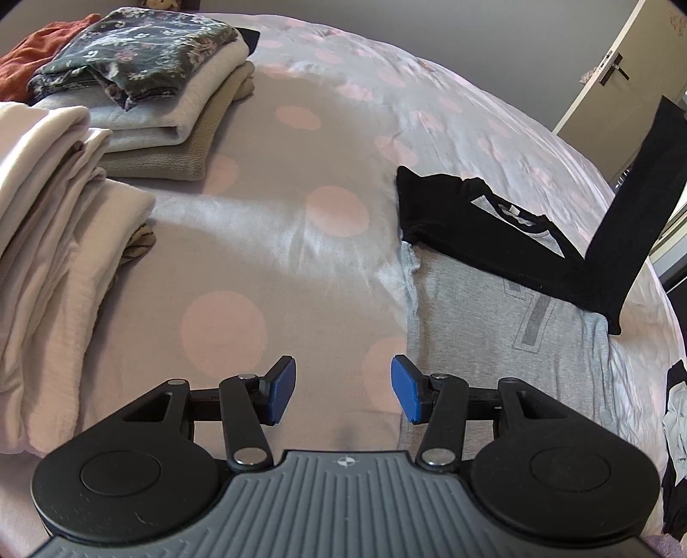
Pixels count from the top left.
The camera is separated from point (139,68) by 19cm.
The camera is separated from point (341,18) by 124cm.
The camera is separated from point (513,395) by 8cm.
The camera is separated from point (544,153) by 71cm.
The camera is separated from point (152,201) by 24cm.
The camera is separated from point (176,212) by 27cm.
